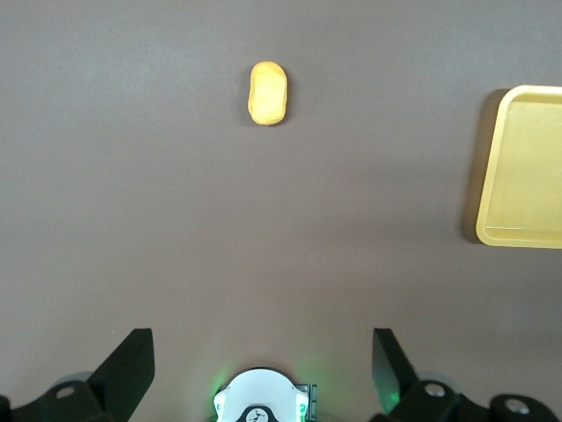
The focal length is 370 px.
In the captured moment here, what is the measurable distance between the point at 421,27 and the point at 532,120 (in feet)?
0.778

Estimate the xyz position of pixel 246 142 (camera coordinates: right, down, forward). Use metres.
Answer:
(-0.057, -0.112, 0.615)

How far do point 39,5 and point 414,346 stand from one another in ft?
2.790

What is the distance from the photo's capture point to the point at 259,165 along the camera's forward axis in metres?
0.623

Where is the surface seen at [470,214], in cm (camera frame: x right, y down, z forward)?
(32.5, 0.7, 63.1)

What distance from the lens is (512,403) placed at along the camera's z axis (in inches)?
3.77

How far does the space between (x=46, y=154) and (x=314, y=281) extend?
0.507m

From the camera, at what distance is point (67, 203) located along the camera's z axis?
25.49 inches

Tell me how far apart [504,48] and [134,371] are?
0.664 metres

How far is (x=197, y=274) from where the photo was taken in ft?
2.212

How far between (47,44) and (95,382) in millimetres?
640

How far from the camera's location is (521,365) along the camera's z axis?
0.699m

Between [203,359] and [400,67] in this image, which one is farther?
[203,359]

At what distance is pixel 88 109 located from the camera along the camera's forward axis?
0.606 meters

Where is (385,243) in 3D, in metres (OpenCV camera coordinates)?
(0.184, 0.057, 0.649)

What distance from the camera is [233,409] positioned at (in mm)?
683

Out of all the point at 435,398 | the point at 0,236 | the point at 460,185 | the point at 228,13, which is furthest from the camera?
the point at 0,236

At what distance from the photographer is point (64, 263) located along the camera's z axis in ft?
2.220

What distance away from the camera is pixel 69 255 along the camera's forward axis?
67.2 cm

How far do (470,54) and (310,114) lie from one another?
263 mm

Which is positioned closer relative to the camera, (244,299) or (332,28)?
(332,28)

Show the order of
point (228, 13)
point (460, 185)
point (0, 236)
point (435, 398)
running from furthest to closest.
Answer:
point (0, 236)
point (460, 185)
point (228, 13)
point (435, 398)
